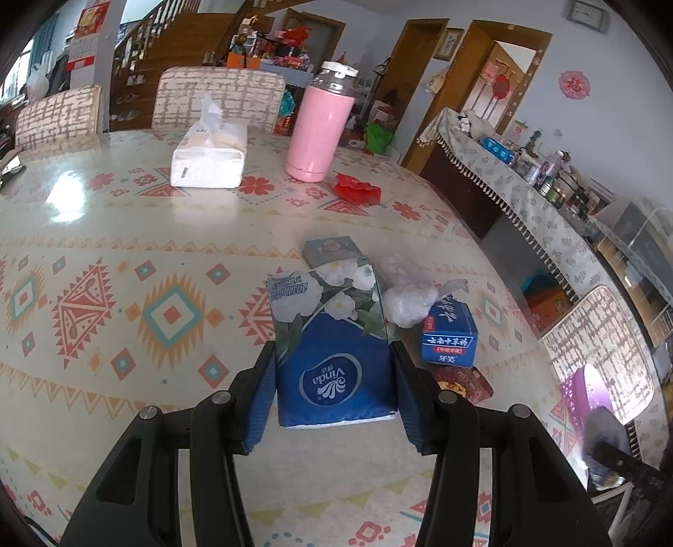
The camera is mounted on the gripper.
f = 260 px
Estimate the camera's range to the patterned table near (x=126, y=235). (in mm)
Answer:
201
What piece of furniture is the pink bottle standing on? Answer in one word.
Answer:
Table
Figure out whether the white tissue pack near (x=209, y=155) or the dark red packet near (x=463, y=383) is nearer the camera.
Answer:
dark red packet
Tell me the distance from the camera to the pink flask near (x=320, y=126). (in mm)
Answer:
304
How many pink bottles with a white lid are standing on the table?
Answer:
Just one
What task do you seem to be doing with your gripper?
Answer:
Picking up a blue floral packet
